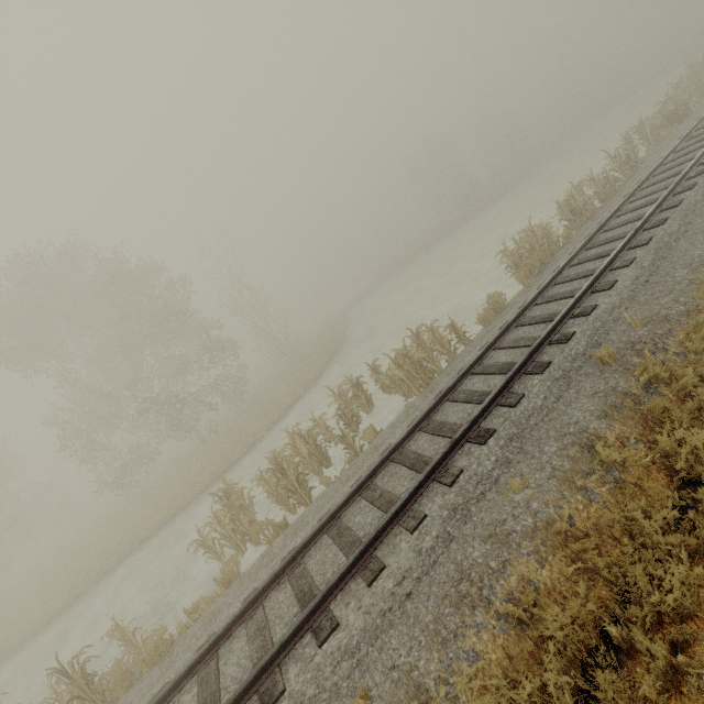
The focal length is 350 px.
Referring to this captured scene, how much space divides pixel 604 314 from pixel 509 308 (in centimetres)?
390

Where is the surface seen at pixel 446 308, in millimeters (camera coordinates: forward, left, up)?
(18812, -5026, 2322)

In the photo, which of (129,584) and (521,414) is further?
(129,584)

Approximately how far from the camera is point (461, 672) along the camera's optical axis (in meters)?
3.87

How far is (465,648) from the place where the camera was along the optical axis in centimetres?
400

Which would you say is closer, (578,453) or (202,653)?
(578,453)

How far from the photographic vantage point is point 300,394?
74.3 ft

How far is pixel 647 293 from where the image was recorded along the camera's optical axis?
7281 mm

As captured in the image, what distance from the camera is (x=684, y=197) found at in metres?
9.55

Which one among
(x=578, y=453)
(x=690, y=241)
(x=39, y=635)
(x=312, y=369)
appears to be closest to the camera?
(x=578, y=453)

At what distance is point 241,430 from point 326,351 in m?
8.54

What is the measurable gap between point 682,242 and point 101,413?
27.9 meters

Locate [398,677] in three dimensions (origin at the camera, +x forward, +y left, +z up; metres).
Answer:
(4.10, -0.54, -3.78)

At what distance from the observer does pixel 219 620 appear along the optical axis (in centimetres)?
694

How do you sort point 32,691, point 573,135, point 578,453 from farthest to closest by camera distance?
point 573,135 > point 32,691 > point 578,453

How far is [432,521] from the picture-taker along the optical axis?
18.2 ft

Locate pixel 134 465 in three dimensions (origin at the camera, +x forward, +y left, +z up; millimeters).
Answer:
(23562, 14542, -7621)

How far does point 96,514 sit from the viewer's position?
104 ft

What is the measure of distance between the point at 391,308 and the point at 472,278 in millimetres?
9214

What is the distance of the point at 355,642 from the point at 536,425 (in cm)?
431

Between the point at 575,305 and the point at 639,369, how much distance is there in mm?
2948

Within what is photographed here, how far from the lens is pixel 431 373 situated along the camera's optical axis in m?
11.3

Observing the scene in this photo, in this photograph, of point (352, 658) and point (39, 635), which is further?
point (39, 635)
